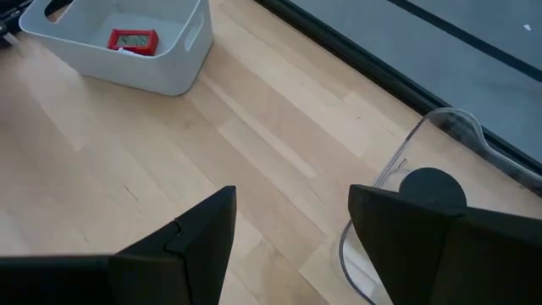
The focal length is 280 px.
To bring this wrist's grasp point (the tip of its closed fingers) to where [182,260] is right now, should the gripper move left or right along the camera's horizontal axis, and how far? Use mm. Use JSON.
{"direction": "left", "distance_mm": 29}

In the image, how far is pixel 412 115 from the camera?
34.5 cm

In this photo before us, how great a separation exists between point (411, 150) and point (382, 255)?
0.28m

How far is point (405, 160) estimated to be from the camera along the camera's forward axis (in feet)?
1.05

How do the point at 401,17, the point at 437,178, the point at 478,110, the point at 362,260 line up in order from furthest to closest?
the point at 401,17 → the point at 478,110 → the point at 362,260 → the point at 437,178

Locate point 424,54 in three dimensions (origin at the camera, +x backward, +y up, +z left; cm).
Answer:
(-144.1, 50.9, -81.7)

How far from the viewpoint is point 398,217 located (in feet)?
0.24

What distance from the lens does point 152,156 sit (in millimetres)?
334

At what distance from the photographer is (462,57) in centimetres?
142.6

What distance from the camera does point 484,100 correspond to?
4.342 ft

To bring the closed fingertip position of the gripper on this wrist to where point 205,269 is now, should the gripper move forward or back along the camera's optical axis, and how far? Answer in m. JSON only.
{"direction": "back", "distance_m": 0.038}

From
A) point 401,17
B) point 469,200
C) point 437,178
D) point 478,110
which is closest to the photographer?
point 437,178

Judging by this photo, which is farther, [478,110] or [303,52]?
[478,110]

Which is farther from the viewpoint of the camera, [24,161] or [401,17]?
[401,17]

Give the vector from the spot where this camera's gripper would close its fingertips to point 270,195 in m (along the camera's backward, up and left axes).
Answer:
(-0.202, -0.031, 0.010)

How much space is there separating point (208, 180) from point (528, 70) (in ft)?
5.88

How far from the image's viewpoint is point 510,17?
4.995 feet

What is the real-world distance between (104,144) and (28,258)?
35.5 centimetres

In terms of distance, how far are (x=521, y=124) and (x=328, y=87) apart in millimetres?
1418

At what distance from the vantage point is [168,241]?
0.206ft

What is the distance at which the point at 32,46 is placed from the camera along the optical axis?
41.1 centimetres

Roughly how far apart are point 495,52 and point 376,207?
185.8 centimetres

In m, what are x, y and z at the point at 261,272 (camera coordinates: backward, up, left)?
(-0.280, -0.123, 0.009)

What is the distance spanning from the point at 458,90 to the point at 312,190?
4.613ft

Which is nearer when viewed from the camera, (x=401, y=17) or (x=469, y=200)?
(x=469, y=200)

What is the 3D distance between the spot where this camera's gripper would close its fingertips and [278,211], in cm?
20.0

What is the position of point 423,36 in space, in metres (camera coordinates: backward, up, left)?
(-1.490, 0.629, -0.840)
